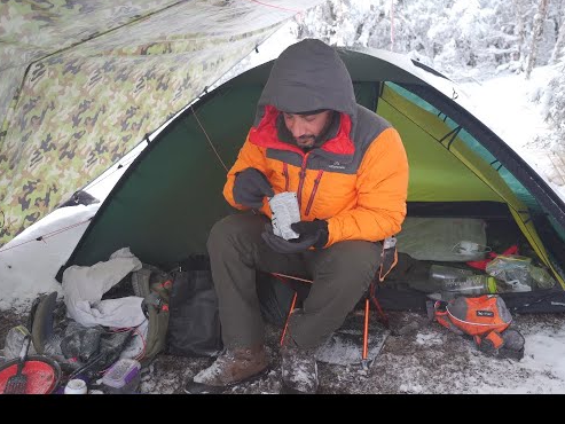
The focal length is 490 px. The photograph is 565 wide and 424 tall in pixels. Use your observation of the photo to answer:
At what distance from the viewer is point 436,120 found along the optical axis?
3.45m

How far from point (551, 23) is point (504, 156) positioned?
1082cm

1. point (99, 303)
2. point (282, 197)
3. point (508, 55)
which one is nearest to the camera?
point (282, 197)

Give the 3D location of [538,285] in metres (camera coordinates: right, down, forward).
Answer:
(1.56, 0.45, 3.11)

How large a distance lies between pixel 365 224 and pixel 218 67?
2705 mm

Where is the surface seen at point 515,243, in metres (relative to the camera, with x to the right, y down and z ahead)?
(1.68, 0.23, 3.68)

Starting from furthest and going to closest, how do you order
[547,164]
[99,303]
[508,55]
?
[508,55]
[547,164]
[99,303]

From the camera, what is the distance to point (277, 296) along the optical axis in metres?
2.85

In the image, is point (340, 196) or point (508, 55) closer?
point (340, 196)

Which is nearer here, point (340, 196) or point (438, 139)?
point (340, 196)

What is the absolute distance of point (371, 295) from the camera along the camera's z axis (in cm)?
255

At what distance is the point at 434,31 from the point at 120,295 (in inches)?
449

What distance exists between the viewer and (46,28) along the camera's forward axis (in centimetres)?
184

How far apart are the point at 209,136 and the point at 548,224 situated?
2368 millimetres

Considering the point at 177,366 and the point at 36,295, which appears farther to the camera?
the point at 36,295

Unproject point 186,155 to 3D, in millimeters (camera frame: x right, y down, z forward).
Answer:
(-655, -386, 3312)

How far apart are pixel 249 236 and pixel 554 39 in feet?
39.8

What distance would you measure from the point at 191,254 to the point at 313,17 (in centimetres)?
982

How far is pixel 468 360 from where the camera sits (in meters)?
2.61

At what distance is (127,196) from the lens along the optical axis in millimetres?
3223

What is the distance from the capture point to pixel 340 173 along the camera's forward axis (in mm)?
2333

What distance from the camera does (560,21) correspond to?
440 inches

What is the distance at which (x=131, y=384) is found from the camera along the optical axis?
7.56 ft
